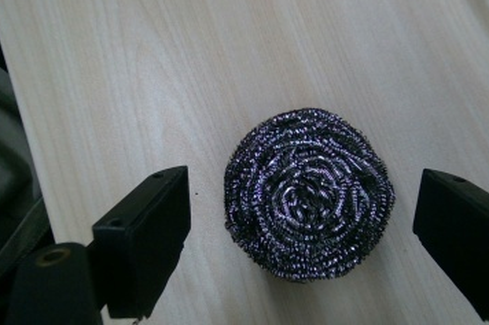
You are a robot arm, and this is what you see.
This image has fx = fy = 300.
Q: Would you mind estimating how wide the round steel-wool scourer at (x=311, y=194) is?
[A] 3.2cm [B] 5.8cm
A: B
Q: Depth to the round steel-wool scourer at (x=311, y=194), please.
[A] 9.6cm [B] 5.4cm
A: A
